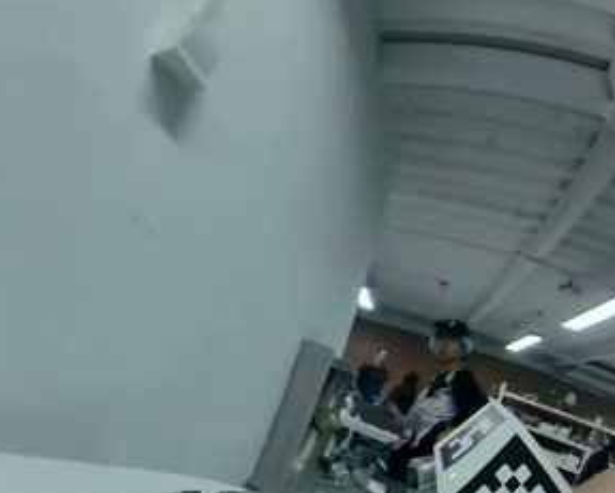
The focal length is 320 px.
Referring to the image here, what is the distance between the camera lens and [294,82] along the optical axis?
876 mm

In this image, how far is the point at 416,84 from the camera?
1.73m

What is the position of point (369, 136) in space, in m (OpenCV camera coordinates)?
(0.323, -0.560, 1.741)

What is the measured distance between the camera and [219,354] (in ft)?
2.35

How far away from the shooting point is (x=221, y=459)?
0.83 meters

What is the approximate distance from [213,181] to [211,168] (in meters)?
0.03

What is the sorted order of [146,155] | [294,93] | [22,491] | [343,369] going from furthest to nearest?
[343,369], [294,93], [146,155], [22,491]

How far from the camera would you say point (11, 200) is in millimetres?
261

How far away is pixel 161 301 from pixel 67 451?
29.5 cm

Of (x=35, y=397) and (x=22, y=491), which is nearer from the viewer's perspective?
(x=22, y=491)

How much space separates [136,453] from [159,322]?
0.28 m

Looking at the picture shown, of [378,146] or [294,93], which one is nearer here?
[294,93]

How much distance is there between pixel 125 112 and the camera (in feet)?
1.31

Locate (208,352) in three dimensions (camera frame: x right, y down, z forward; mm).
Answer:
(-214, 234, 672)

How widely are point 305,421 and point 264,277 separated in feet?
2.36

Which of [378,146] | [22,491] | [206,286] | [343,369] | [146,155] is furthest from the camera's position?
[378,146]

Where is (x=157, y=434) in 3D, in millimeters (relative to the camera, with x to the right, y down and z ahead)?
(-288, 374, 525)

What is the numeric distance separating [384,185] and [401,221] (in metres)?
1.21

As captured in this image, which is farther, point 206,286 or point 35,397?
point 206,286

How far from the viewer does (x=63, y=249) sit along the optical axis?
1.069ft

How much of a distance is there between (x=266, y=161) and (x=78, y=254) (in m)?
0.53

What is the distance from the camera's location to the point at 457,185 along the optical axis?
9.046ft

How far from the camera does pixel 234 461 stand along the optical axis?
3.013 feet
